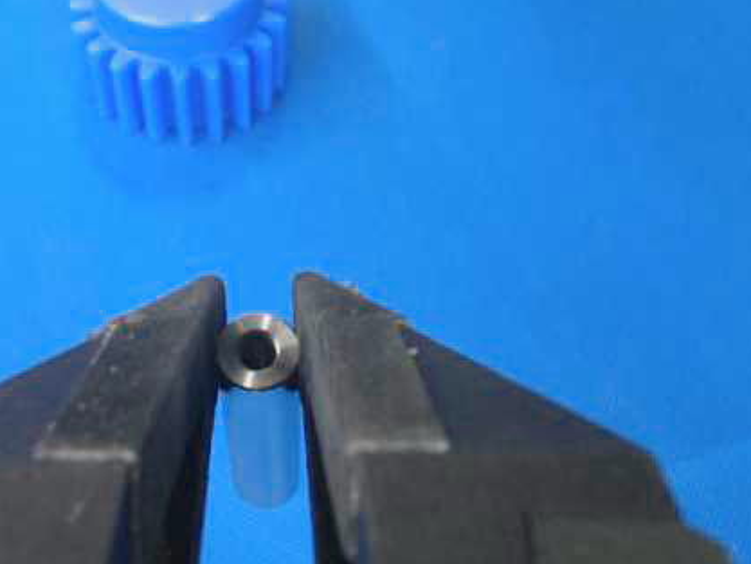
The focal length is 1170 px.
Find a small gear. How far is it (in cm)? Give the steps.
Location: (173, 22)
Edge pixels: (72, 24), (287, 24)
Span in pixels = 287 - 72 = 215 px
Real span ≈ 6.1 cm
Distance = focal length × real span / span in pixels = 1170 × 6.1 / 215 = 33.2 cm
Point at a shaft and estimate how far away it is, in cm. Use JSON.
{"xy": [256, 354], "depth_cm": 15.5}
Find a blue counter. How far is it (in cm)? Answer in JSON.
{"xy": [560, 90], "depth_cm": 35.8}
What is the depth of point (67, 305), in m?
0.322
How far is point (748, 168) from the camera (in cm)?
33.9
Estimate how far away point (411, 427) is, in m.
0.094
